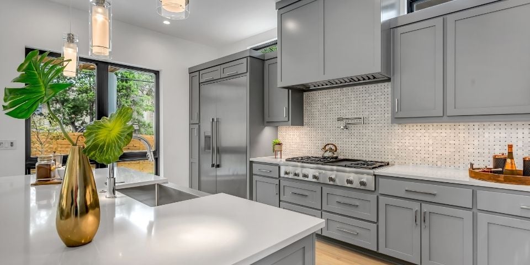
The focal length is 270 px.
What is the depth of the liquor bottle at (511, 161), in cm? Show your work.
Endpoints: (510, 143), (510, 175)
Physical size: about 23.6 cm
Apparent size = 175 - 143 = 32 px
Distance from the camera = focal length * physical size / apparent size = 270 * 23.6 / 32 = 199.1 cm
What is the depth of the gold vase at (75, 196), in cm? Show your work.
Endpoints: (78, 145), (78, 246)
Physical size: about 31.4 cm
Apparent size = 246 - 145 = 101 px
Distance from the camera = focal length * physical size / apparent size = 270 * 31.4 / 101 = 83.9 cm
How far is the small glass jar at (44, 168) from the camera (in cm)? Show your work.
Endpoints: (45, 155), (45, 180)
Physical size: about 18.4 cm
Apparent size = 180 - 155 = 25 px
Distance from the camera = focal length * physical size / apparent size = 270 * 18.4 / 25 = 198.7 cm
